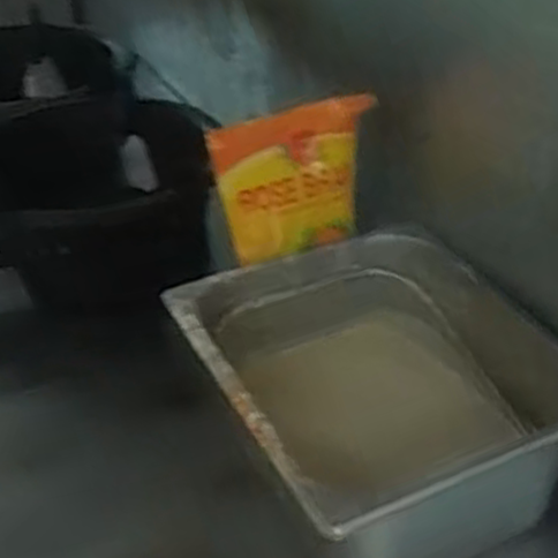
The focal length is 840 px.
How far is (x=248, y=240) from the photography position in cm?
80.9

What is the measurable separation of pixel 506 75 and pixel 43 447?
520mm

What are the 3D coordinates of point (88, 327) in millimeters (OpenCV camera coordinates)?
(-208, 58, 975)

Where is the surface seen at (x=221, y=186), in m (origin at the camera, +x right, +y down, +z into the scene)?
(-0.048, -0.080, 0.787)

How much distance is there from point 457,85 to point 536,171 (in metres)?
0.111

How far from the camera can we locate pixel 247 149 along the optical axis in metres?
0.783

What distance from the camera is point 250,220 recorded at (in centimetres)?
80.1

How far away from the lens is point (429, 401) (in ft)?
2.543

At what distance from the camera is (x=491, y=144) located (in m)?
0.693

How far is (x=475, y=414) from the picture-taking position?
755 millimetres

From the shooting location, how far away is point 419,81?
77.0 centimetres

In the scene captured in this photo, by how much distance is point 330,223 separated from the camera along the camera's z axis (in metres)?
0.818

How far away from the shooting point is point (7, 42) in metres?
1.334

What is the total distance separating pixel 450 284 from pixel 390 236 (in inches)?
2.94

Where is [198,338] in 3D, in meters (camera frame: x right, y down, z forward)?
(-0.063, 0.050, 0.700)

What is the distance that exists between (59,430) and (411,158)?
1.388ft
